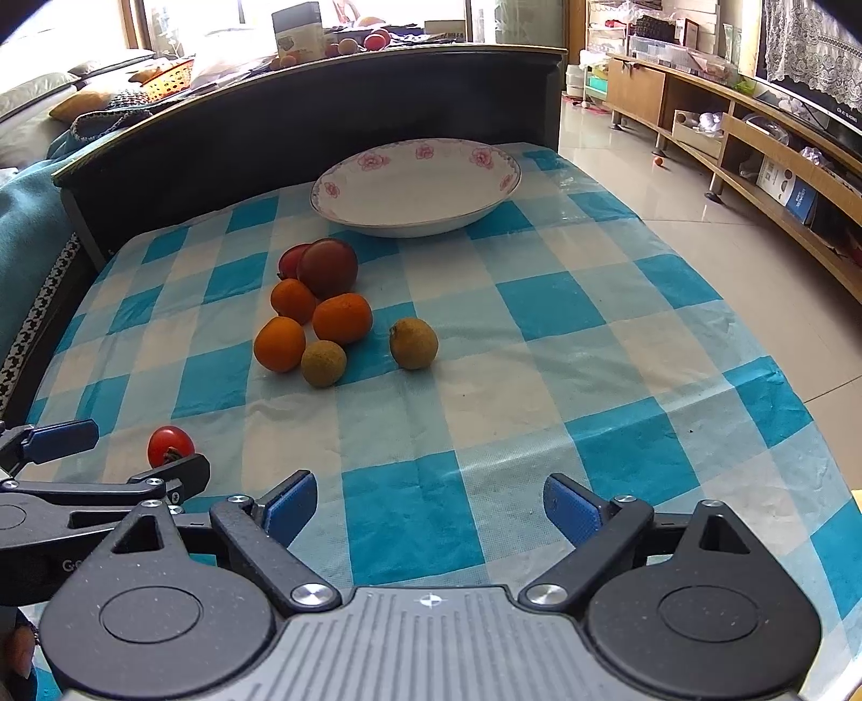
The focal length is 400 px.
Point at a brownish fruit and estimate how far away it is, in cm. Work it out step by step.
Position in the image: (414, 344)
Opposite edges: (414, 317), (414, 369)
Size in the image = 369 - 317 = 52 px
Physical size ≈ 2.6 cm
Depth = focal length * physical size / size in the image = 400 * 2.6 / 52 = 20.0 cm
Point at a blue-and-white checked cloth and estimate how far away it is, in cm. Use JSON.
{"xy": [591, 358], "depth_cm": 20.3}
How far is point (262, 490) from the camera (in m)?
0.172
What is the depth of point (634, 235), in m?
0.272
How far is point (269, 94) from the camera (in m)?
0.298
